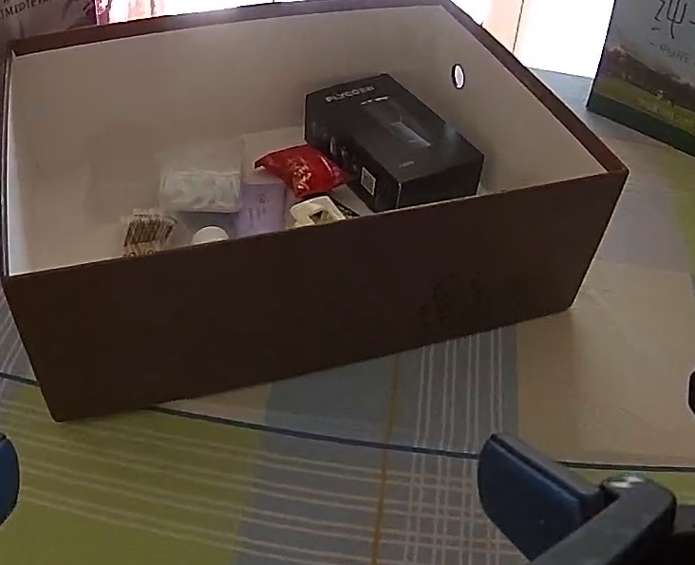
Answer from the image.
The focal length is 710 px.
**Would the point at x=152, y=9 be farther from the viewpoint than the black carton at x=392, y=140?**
Yep.

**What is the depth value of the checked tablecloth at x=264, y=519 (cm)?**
35 centimetres.

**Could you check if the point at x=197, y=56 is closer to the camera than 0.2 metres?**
Nope.

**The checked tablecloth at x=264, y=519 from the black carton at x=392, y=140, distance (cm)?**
29 centimetres.

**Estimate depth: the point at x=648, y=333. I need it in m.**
0.46 metres.

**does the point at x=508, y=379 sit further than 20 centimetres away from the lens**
Yep.

